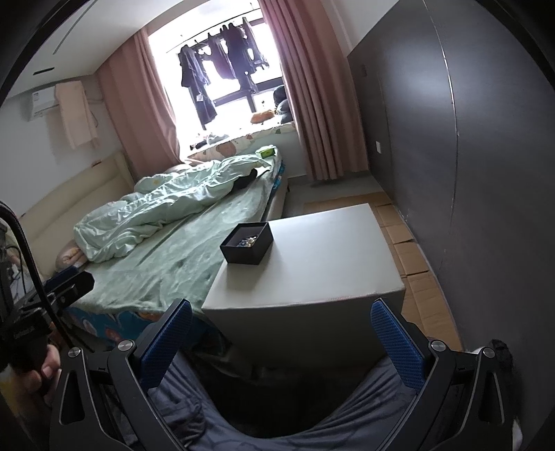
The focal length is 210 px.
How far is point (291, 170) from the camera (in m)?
2.004
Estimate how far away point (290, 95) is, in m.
1.472
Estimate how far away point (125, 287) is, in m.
0.613
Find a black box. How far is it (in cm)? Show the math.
Location: (245, 256)
Endpoints: (220, 245), (271, 242)
Span in pixels = √((271 - 220)² + (245 - 242)²) = 51 px
Physical span ≈ 13.8 cm
Distance = focal length · physical span / span in pixels = 210 · 13.8 / 51 = 56.8 cm
